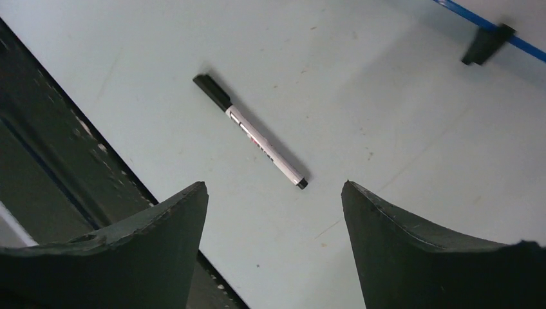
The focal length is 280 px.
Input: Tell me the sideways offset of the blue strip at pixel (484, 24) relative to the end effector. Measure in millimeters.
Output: Roughly 169 millimeters to the right for the blue strip at pixel (484, 24).
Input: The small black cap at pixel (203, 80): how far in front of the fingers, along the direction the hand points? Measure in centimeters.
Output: 13.3 centimeters from the fingertips.
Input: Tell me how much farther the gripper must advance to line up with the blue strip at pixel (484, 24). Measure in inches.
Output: About 5.5 inches.
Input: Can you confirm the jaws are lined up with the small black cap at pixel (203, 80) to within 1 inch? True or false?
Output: false
